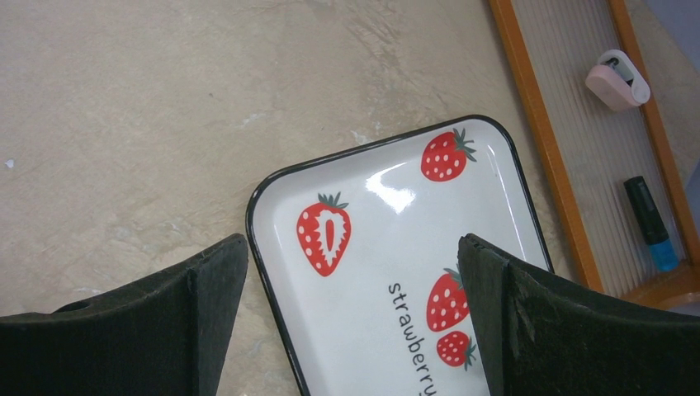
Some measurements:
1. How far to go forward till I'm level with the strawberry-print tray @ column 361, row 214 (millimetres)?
105 mm
